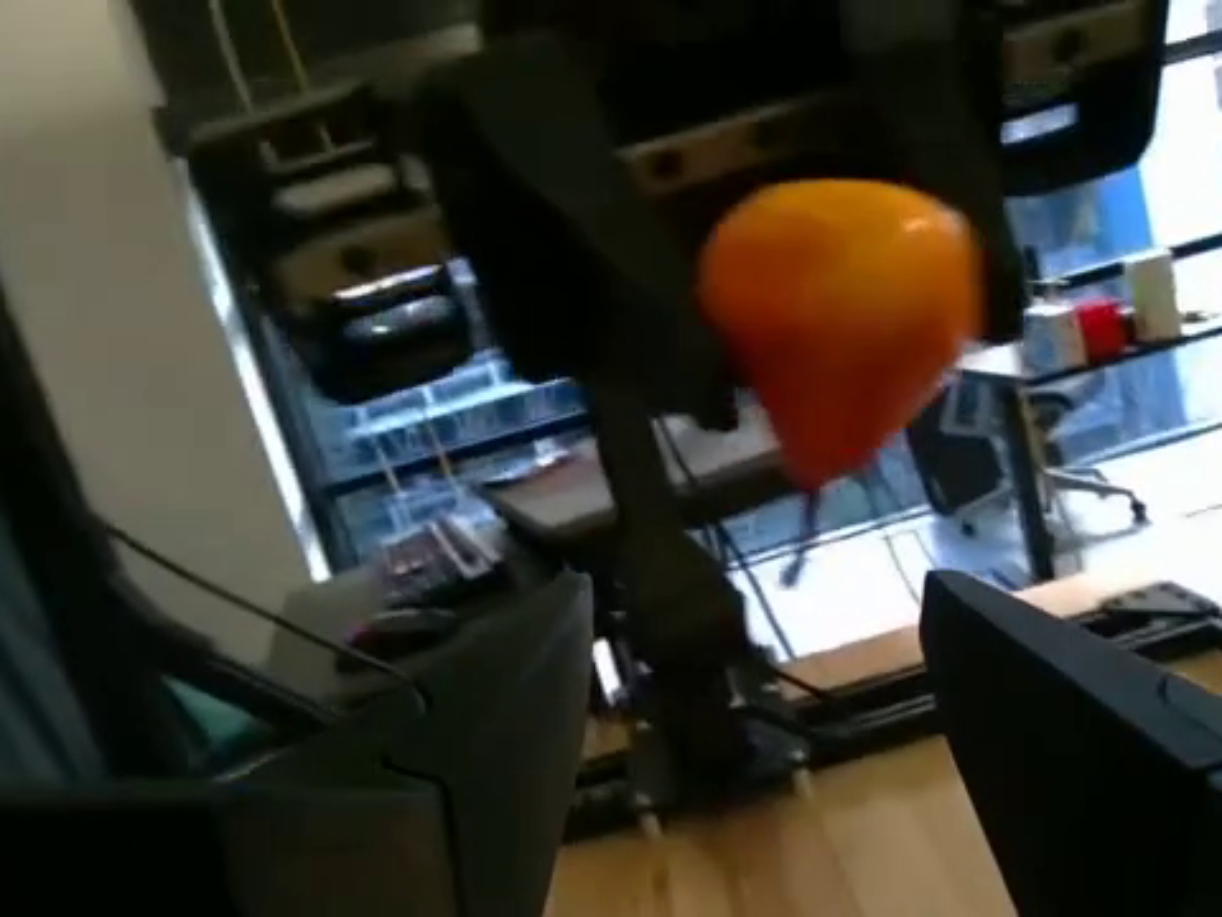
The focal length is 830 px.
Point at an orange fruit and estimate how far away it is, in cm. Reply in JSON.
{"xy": [838, 258], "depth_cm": 8.8}
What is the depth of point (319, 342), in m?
0.166
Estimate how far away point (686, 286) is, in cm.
10.5
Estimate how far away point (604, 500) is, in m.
0.946
